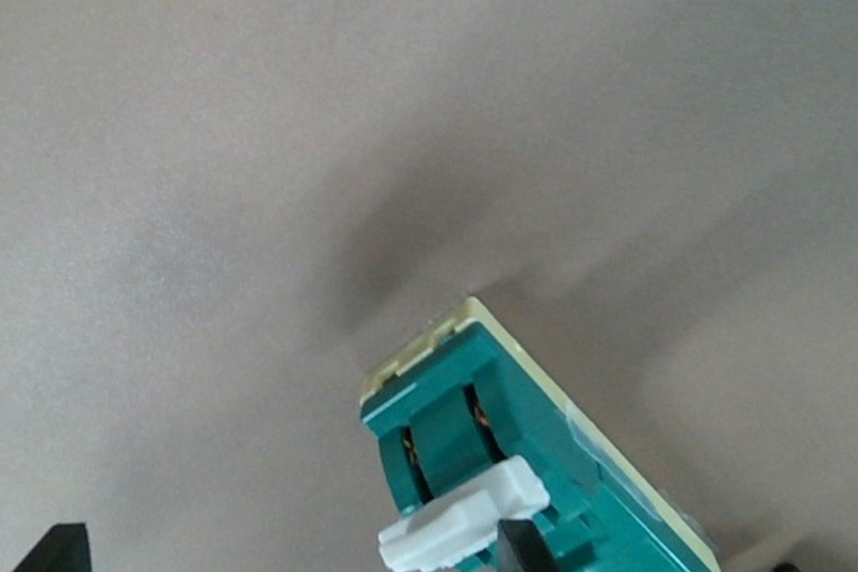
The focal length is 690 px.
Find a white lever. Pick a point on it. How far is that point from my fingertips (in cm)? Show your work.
Where the fingertips would meet: pixel (292, 532), depth ~ 16.4 cm
White lever: pixel (462, 519), depth ~ 15.9 cm
Ahead = object depth - fingertip depth = 15.9 - 16.4 = -0.5 cm
Right of the fingertips ~ 4.0 cm
Down from the fingertips ~ -0.5 cm
Total distance = sqrt(ahead**2 + right**2 + down**2) = sqrt((-0.5)**2 + 4.0**2 + (-0.5)**2) = 4.1 cm
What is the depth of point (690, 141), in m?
0.176
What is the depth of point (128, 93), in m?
0.193
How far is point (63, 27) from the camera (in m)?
0.189
